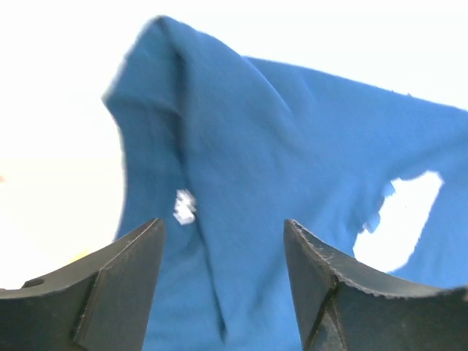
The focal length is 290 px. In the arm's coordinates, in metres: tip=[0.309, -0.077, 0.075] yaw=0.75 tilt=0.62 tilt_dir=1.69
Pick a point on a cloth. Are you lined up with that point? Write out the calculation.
Cloth: at (270, 142)
Where the gripper would land if lowered vertically: (190, 183)
Offset right in the image: about 0.064 m
Offset up in the image: about 0.024 m
Image right, in the arm's axes = (cos(yaw), sin(yaw)) = (cos(0.75), sin(0.75)) = (0.732, 0.682)
Image up, in the arm's axes = (-sin(yaw), cos(yaw)) = (-0.682, 0.732)
Move = offset right * image right + offset up * image up = 0.064 * (0.732, 0.682) + 0.024 * (-0.682, 0.732) = (0.030, 0.061) m
New position = tip + move = (0.309, -0.077) + (0.030, 0.061) = (0.339, -0.016) m
Length of the move = sqrt(0.030^2 + 0.061^2) = 0.068 m
Lined up (within 0.02 m)? 0.068 >= 0.02, so no
